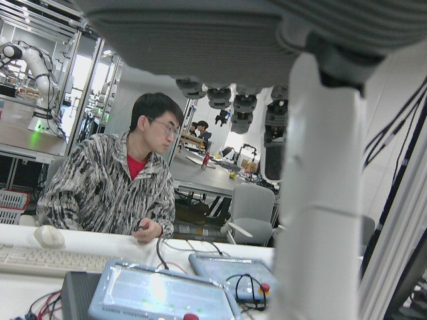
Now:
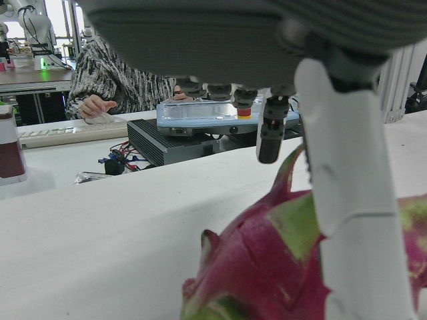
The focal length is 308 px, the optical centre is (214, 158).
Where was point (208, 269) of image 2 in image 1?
out of view
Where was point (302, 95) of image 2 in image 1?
moved
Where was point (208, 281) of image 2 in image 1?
out of view
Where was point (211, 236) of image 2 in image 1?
out of view
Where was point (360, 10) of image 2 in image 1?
on the gripper
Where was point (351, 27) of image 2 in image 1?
on the gripper
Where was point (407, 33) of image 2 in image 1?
on the gripper
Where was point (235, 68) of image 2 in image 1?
on the gripper
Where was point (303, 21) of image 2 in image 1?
on the gripper
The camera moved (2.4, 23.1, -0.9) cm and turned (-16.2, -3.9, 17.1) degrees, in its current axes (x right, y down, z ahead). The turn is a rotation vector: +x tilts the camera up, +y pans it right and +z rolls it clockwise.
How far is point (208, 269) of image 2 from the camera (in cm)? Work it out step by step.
Match in image 1: out of view, so can't triangulate
Estimated depth ~ 12.7 cm
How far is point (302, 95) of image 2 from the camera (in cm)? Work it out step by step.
Match in image 1: it moved, so can't triangulate
Estimated depth ~ 8.1 cm
